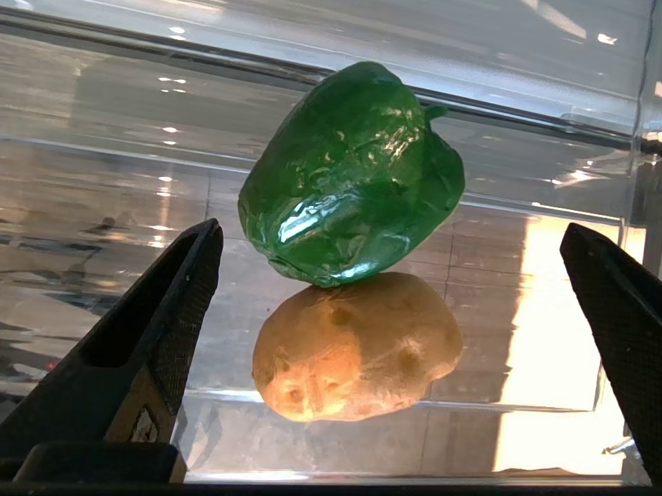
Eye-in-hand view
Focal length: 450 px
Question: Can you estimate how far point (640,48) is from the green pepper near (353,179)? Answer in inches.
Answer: About 9.4in

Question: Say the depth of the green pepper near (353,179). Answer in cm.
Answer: About 15.7cm

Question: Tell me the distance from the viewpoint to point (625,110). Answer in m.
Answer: About 0.266m

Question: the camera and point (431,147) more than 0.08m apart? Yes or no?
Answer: Yes

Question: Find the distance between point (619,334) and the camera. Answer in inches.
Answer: About 3.6in

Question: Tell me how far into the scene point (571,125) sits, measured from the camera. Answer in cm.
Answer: About 26.7cm

